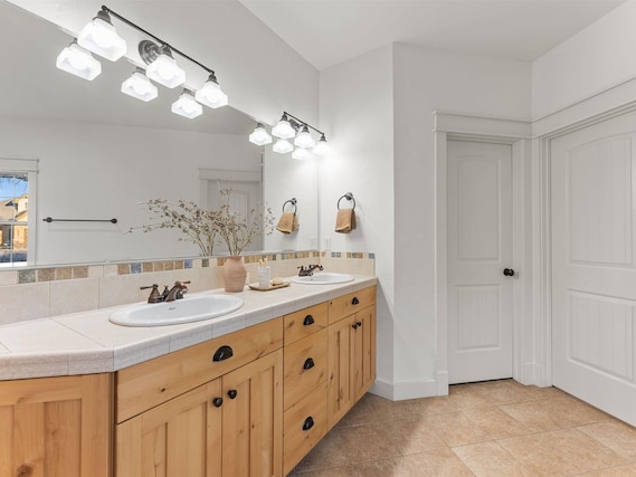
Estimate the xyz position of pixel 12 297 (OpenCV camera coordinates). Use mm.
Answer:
(-1038, 202, 1083)

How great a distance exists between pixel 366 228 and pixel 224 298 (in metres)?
1.27

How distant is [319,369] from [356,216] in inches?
46.9

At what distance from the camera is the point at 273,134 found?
2228mm

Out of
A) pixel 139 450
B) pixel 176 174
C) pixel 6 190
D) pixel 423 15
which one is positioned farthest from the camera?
pixel 423 15

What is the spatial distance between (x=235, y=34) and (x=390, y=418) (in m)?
2.61

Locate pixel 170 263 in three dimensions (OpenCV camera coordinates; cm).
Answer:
(-72, 12, 153)

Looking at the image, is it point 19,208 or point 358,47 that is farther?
point 358,47

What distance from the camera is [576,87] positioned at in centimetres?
213

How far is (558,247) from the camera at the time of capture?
2.34m

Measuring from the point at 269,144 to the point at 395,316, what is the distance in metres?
1.52

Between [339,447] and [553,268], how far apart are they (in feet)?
6.73

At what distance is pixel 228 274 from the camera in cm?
164

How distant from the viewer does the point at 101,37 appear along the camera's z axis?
121 centimetres

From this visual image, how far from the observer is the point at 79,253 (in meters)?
1.26

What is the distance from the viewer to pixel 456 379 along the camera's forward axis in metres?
2.43

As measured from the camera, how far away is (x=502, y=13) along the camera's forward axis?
1970 mm

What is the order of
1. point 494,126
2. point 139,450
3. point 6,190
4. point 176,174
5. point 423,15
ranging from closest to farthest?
point 139,450
point 6,190
point 176,174
point 423,15
point 494,126

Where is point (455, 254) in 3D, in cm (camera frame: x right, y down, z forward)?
(109, 12, 243)

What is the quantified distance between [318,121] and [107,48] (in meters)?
1.65

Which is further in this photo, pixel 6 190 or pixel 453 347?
pixel 453 347

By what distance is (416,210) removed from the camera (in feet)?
7.45
